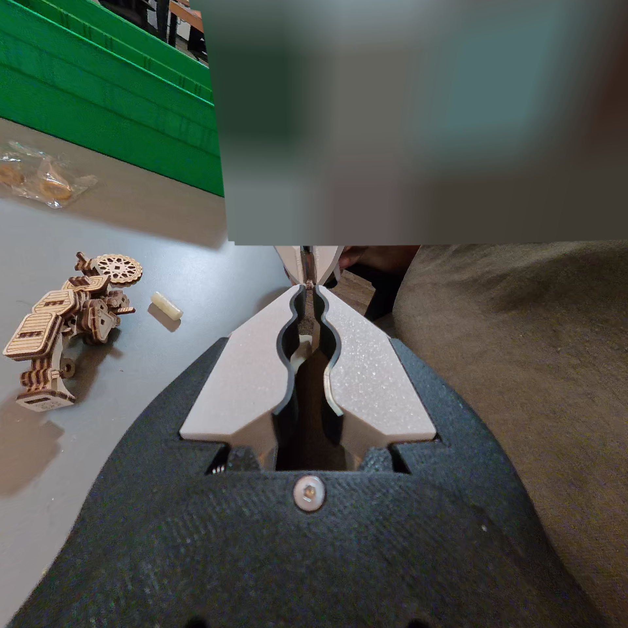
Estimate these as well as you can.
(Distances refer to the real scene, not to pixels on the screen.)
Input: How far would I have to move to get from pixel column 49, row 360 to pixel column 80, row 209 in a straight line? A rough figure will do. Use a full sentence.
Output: A string stretched from pixel column 49, row 360 to pixel column 80, row 209 would measure 18 centimetres.
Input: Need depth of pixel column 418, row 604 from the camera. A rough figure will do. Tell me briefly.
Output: Pixel column 418, row 604 sits 4 centimetres from the camera.
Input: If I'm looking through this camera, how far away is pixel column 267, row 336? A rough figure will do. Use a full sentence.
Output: Along the camera's viewing axis, pixel column 267, row 336 is 10 centimetres out.
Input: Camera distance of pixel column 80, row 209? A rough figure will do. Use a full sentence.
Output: Along the camera's viewing axis, pixel column 80, row 209 is 24 centimetres out.
